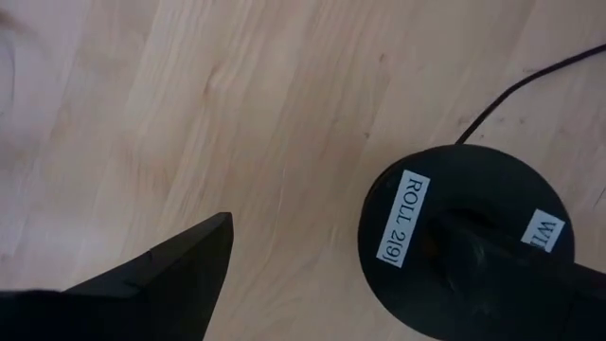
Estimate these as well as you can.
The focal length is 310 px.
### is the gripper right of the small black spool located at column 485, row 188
no

